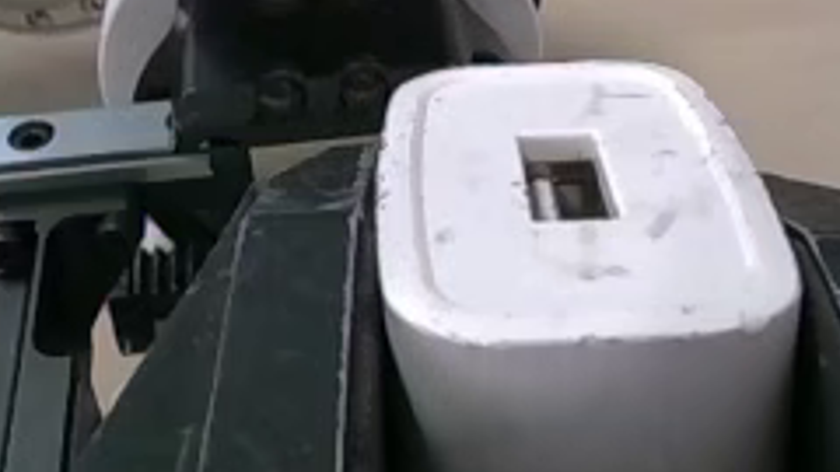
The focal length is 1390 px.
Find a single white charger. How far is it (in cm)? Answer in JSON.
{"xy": [572, 281], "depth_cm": 7.1}
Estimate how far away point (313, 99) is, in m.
0.17
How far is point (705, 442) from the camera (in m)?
0.07
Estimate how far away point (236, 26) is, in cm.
17.7
